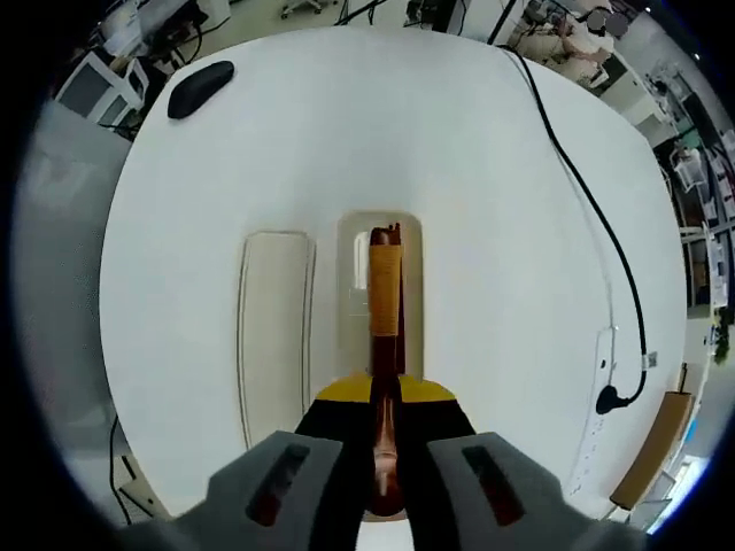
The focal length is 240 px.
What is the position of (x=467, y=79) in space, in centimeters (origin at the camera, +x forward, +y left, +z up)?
(21.2, -10.8, 22.9)

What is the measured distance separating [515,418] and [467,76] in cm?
37.0

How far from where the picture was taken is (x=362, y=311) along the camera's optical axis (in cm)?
15.3

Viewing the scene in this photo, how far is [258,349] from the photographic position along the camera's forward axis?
146 millimetres

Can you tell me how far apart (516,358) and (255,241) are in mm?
219

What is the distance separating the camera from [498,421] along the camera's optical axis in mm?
150

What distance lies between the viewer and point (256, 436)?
13.4 cm

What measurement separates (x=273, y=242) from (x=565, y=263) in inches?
9.92

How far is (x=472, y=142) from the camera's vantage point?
191 millimetres

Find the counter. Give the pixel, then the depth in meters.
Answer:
[230,173], 0.168 meters

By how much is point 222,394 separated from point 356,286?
13.6 centimetres

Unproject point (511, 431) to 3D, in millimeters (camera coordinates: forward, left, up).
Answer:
(149, -114, -140)

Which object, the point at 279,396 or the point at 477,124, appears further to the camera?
the point at 477,124

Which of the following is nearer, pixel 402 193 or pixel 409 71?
pixel 402 193

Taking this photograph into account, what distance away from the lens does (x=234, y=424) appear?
0.13 m

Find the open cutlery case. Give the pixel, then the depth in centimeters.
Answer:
(353, 327), 15.1 centimeters

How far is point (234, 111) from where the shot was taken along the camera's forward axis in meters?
0.18

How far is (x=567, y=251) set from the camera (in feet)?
0.60

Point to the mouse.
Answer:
[201, 87]

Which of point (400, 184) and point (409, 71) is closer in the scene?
point (400, 184)
